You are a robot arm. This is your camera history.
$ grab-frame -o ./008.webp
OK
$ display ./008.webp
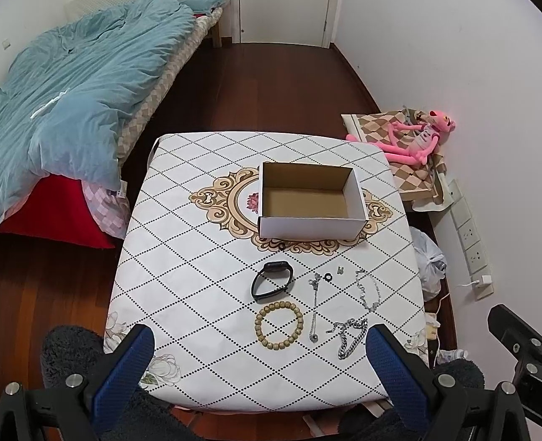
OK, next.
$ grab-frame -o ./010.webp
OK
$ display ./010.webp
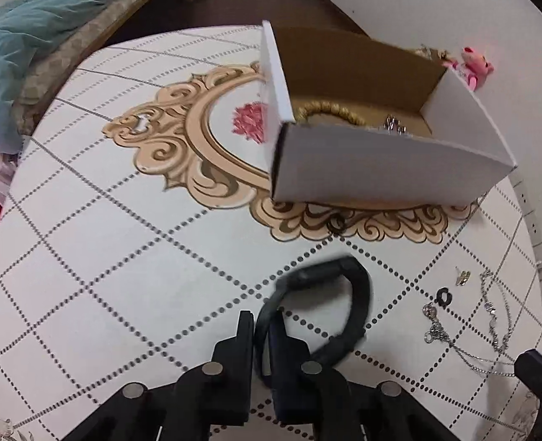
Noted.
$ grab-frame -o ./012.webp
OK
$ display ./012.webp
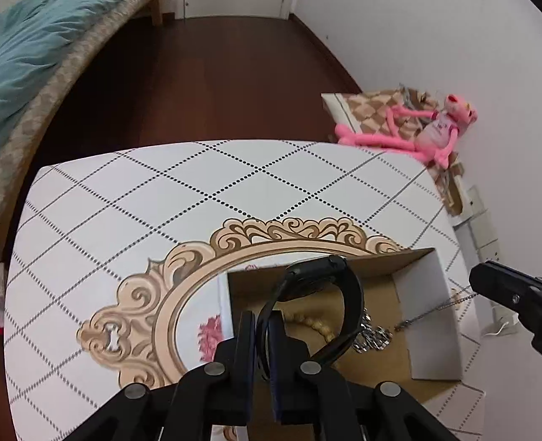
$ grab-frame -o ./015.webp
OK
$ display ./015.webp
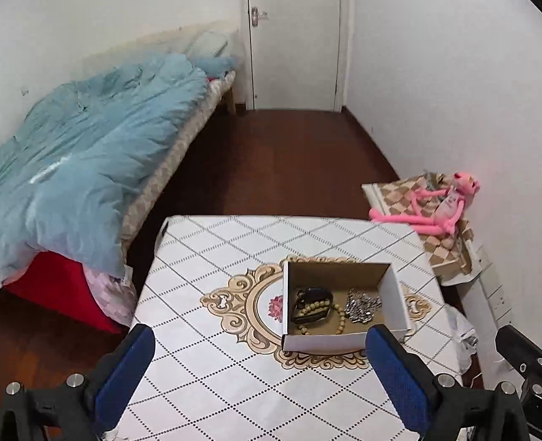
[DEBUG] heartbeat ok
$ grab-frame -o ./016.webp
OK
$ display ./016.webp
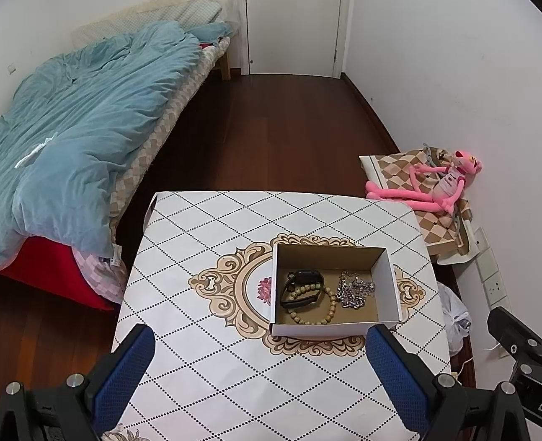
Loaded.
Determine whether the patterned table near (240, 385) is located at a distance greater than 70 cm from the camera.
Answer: no
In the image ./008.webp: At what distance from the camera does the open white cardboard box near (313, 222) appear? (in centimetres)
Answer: 40.7 cm
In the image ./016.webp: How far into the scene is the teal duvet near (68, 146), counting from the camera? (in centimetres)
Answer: 41.3 cm
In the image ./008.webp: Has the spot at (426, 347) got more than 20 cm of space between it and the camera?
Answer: yes
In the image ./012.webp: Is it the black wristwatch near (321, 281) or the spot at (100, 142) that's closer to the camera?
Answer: the black wristwatch near (321, 281)
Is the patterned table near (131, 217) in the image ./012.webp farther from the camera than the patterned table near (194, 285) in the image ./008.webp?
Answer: no
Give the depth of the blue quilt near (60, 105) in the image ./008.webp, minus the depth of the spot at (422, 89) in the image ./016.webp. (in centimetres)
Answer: -54.7 cm
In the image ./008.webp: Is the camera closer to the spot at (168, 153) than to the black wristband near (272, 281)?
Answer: no
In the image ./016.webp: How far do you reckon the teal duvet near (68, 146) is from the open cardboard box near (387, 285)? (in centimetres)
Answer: 66.7 cm
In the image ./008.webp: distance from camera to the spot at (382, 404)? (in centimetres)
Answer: 32.8 cm
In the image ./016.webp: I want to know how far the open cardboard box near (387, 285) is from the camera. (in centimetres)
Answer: 35.2 cm
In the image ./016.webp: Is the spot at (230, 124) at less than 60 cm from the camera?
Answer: no
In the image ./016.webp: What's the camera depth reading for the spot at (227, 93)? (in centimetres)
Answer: 187.8 cm
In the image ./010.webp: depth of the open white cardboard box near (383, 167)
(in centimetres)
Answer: 13.1 cm
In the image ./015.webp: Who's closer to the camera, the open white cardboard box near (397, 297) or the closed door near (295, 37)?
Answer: the open white cardboard box
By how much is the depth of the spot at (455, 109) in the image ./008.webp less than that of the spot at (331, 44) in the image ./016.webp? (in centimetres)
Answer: 117.6 cm
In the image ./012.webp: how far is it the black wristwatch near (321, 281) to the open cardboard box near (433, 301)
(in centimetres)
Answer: 13.0 cm
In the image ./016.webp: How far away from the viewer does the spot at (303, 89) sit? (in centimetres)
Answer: 196.4 cm
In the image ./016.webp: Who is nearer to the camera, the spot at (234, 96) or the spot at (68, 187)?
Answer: the spot at (68, 187)
